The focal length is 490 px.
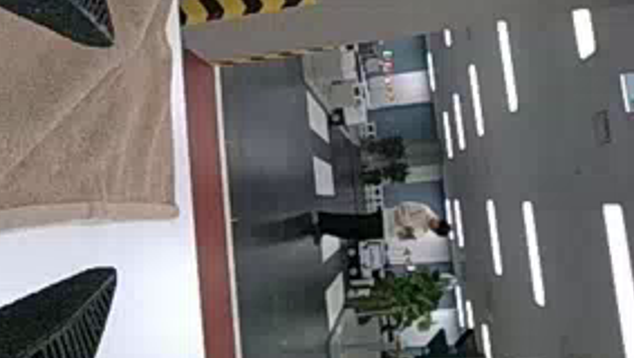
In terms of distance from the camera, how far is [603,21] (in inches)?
139.24

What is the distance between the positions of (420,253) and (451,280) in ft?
2.440

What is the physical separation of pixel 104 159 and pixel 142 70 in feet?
0.417

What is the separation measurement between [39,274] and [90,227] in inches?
2.68

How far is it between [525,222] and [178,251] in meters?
6.294

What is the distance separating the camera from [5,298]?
31.9cm

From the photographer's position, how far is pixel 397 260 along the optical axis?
9.553 m

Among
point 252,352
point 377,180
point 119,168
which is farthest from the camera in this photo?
point 377,180

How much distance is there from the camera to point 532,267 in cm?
610.5

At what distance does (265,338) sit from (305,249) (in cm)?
190.2

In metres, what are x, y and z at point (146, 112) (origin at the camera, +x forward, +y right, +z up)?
(0.512, -0.182, 0.071)

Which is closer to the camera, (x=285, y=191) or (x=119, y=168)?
(x=119, y=168)

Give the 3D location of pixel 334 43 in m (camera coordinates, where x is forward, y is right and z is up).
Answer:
(2.832, 0.103, 0.800)

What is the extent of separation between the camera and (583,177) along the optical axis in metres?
4.287

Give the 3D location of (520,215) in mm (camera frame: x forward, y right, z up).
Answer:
(6616, 2723, -488)

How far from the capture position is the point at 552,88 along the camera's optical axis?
482.2 centimetres

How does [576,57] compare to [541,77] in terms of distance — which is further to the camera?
[541,77]

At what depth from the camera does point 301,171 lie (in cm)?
594.0

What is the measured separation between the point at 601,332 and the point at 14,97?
4.968m

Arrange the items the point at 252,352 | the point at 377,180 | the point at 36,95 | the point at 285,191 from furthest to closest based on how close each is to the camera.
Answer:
the point at 377,180 → the point at 285,191 → the point at 252,352 → the point at 36,95

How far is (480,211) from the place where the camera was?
8577 millimetres

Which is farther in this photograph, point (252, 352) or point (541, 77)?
point (541, 77)

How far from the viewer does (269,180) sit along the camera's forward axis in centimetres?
440.0
